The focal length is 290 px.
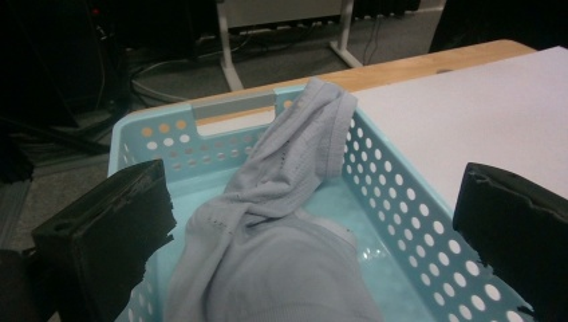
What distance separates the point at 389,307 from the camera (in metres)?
0.22

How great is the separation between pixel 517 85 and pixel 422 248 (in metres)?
0.41

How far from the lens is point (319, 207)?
29.0 cm

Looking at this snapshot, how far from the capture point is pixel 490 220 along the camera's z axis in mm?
74

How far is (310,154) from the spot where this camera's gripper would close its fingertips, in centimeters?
12.2

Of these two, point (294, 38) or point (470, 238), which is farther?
point (294, 38)

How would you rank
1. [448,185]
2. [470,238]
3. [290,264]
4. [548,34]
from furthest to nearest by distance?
[548,34] → [448,185] → [290,264] → [470,238]

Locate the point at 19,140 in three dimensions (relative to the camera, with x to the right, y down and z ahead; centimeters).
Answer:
(-115.3, -9.3, 125.7)

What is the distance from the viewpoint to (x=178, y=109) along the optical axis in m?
0.27

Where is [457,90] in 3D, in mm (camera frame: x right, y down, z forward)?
(269, -110, 448)

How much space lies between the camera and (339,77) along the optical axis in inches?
20.26

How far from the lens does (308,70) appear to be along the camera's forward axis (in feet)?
5.74

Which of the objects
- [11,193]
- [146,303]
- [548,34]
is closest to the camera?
[146,303]

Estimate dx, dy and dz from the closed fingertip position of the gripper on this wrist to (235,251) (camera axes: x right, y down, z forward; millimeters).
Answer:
(-39, 46, 58)

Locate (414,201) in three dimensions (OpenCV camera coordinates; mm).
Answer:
(96, 30, 213)

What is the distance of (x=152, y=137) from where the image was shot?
0.880ft

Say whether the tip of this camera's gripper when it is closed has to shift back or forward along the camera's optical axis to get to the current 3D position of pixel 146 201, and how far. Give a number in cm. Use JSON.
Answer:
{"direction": "back", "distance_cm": 3.7}

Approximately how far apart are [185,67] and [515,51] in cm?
164.3

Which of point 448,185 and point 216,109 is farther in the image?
point 448,185

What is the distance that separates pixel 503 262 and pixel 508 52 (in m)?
0.70

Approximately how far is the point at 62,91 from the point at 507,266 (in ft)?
5.36

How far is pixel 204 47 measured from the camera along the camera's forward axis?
1959 mm

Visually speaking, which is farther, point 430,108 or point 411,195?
point 430,108

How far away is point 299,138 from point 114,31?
1.85 m

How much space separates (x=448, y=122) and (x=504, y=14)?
1.03 meters

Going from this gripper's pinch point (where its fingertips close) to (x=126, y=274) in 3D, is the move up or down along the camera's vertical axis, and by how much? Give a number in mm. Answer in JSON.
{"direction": "down", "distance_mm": 18}

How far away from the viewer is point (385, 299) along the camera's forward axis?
227mm
